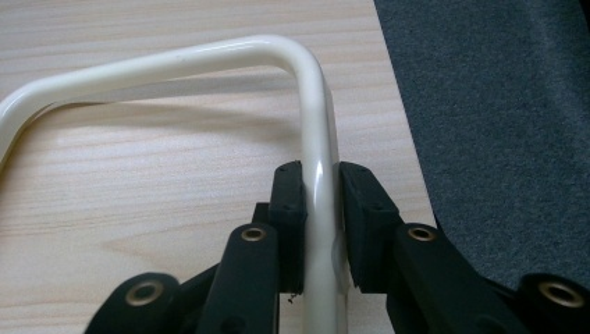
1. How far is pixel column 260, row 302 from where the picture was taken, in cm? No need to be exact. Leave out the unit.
5
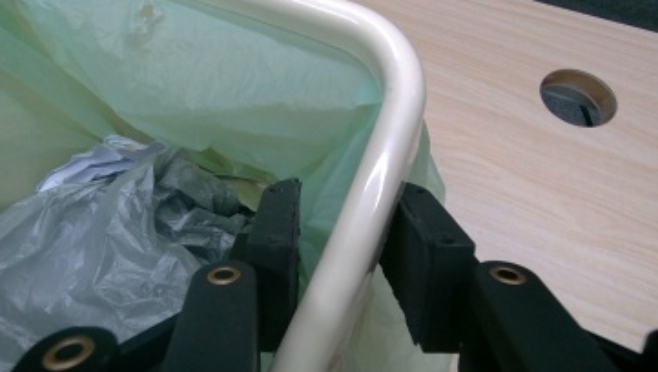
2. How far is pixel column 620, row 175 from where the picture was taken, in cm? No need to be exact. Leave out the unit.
25
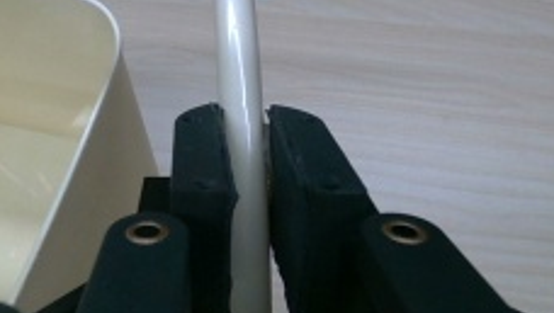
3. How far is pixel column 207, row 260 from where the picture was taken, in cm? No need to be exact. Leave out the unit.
8
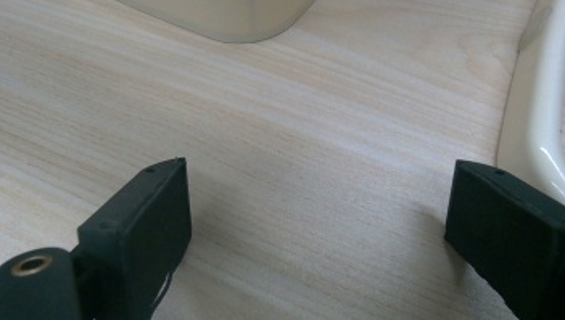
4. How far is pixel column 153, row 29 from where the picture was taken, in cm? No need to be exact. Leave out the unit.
15
